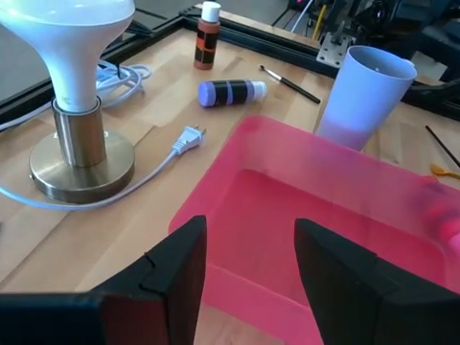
Q1. how far do the fingers have to go forward to get to the purple cup at pixel (364, 96)
[A] 41 cm [B] 25 cm
A1. [B] 25 cm

Q2. how far do the fingers have to go forward to get to the white ball-topped lamp at pixel (72, 96)
[A] 16 cm [B] 3 cm [C] 7 cm
A2. [A] 16 cm

Q3. what's the in-plane offset to the white ball-topped lamp at pixel (72, 96) from the tool tip's line
[A] right: 13 cm and up: 3 cm [B] right: 13 cm and down: 3 cm [C] left: 13 cm and down: 3 cm [D] left: 13 cm and up: 3 cm
A3. [D] left: 13 cm and up: 3 cm

Q4. Checking alignment with the purple cup at pixel (364, 96): does the arm go left or right?
[A] left [B] right
A4. [B] right

Q5. As viewed from the wrist camera, by how much is the purple cup at pixel (364, 96) above or below the gripper's line?
[A] up: 2 cm [B] down: 2 cm
A5. [A] up: 2 cm

